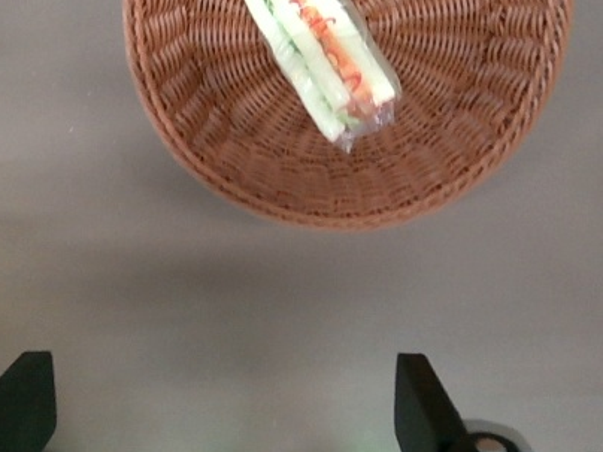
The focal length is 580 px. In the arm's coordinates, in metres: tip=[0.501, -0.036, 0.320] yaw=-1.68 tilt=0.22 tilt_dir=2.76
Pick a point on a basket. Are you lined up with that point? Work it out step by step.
Basket: pixel (194, 35)
Going straight down, the gripper lands at: (276, 98)
Error right in the image ≈ -0.061 m
Error up in the image ≈ 0.048 m
Image right, in the arm's axes = (cos(yaw), sin(yaw)) = (cos(-1.68), sin(-1.68)) = (-0.109, -0.994)
Image up, in the arm's axes = (-sin(yaw), cos(yaw)) = (0.994, -0.109)
Move = error right · image right + error up · image up = -0.061 · (-0.109, -0.994) + 0.048 · (0.994, -0.109) = (0.054, 0.055) m
Goal = tip + move = (0.501, -0.036) + (0.054, 0.055) = (0.555, 0.019) m
Length of the move = √(0.054² + 0.055²) = 0.077 m
Lined up (within 0.02 m)? 0.077 ≥ 0.02, so no
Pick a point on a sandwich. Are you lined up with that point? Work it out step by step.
Sandwich: pixel (314, 35)
Going straight down, the gripper lands at: (276, 98)
Error right in the image ≈ 0.026 m
Error up in the image ≈ 0.058 m
Image right, in the arm's axes = (cos(yaw), sin(yaw)) = (cos(-1.68), sin(-1.68)) = (-0.109, -0.994)
Image up, in the arm's axes = (-sin(yaw), cos(yaw)) = (0.994, -0.109)
Move = error right · image right + error up · image up = 0.026 · (-0.109, -0.994) + 0.058 · (0.994, -0.109) = (0.055, -0.032) m
Goal = tip + move = (0.501, -0.036) + (0.055, -0.032) = (0.556, -0.068) m
Length of the move = √(0.055² + (-0.032)²) = 0.064 m
Lined up (within 0.02 m)? 0.064 ≥ 0.02, so no
